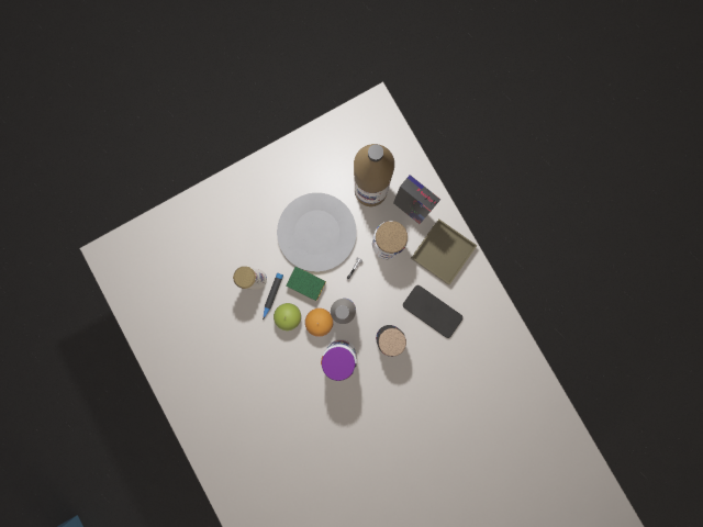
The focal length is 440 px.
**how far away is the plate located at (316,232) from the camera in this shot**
1143 millimetres

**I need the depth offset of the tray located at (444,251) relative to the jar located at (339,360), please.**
161 millimetres

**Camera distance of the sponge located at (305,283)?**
1103 millimetres

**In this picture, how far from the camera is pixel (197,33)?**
2031 millimetres

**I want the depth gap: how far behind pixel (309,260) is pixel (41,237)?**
840 millimetres

